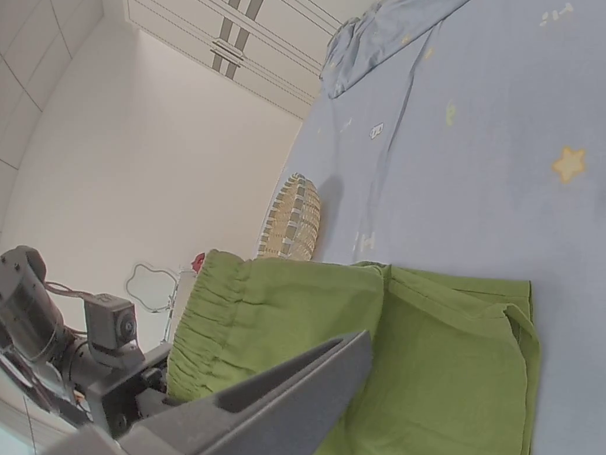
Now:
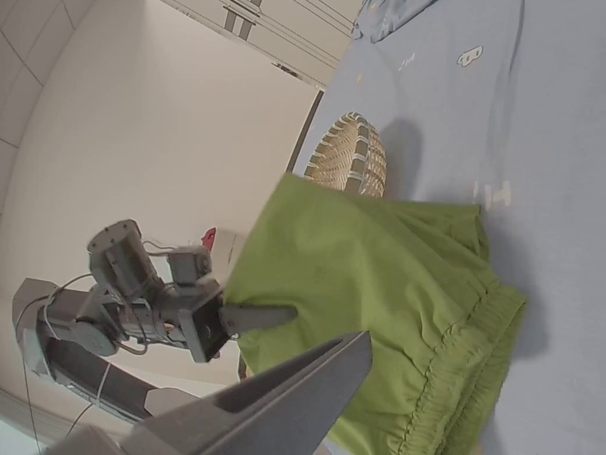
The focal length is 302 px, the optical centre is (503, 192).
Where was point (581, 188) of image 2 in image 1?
[400, 240]
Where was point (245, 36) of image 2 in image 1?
[230, 75]
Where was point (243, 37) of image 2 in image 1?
[229, 76]
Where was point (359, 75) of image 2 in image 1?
[319, 128]
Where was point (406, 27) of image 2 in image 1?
[352, 90]
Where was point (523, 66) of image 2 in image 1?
[396, 146]
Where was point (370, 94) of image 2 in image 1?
[322, 148]
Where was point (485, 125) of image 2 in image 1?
[371, 190]
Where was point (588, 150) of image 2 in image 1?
[408, 215]
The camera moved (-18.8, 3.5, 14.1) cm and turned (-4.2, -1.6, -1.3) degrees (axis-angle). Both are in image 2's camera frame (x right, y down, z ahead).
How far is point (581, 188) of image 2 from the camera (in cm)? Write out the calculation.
Match in image 1: (400, 240)
Lens distortion: small
With the camera's turn undone = (400, 240) rotated by (4.2, 1.6, 1.3) degrees = (409, 215)
Disparity in x = 409 - 581 = -172 px
Pixels from centre = 409 - 503 = -94 px
Depth = (focal length · move right - pixels from centre · move ahead) / disparity = (302 · (-18.8) - (-94) · 14.1) / (-172) = (-5677.6 - (-1325.4)) / (-172) = -4352.2 / (-172) = 25.3 cm
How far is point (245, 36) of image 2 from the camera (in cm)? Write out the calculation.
Match in image 1: (230, 75)
Lens distortion: too large to triangulate
Estimated depth ≈ 150.4 cm
